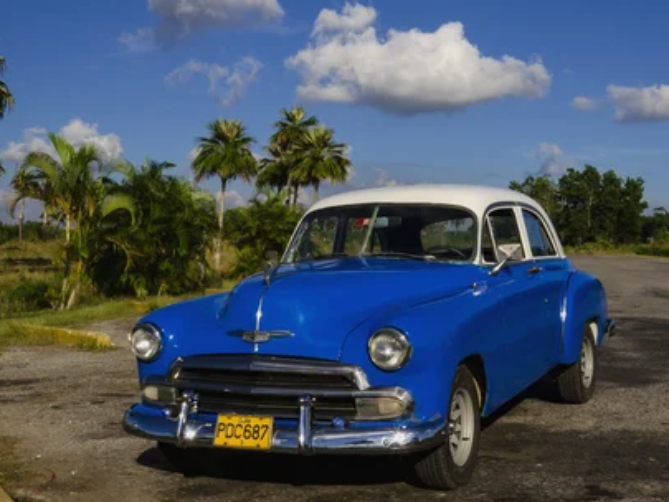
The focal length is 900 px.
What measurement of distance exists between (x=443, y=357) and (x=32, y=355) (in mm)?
7975

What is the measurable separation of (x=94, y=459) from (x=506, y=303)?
9.33 feet

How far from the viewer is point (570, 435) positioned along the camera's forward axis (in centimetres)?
632

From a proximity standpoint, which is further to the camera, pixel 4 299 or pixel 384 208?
pixel 4 299

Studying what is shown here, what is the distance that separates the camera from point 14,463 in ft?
19.1

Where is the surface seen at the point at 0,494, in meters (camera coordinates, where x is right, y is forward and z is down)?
(-1.65, 4.51, 1.20)

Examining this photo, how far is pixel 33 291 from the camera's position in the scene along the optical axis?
79.6 feet

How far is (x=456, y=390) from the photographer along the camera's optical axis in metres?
4.91

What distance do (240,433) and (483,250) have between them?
2.29 meters

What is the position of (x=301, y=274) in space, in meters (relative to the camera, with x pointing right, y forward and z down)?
(-0.19, 5.31, 0.14)

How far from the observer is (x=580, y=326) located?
705 centimetres

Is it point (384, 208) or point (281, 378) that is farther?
point (384, 208)

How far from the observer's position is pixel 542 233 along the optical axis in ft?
24.1

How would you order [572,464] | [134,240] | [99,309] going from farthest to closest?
1. [134,240]
2. [99,309]
3. [572,464]

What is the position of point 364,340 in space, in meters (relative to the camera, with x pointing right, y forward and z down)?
(0.15, 4.57, 0.46)

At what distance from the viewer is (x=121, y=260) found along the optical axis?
70.8ft

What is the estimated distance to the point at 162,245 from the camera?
71.1 ft

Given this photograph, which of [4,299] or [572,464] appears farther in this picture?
[4,299]

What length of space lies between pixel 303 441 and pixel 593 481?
1825 millimetres

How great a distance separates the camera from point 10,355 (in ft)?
37.2

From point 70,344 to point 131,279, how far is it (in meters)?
9.01

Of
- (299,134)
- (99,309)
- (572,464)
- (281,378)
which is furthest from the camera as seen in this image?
(299,134)

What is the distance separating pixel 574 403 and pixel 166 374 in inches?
152
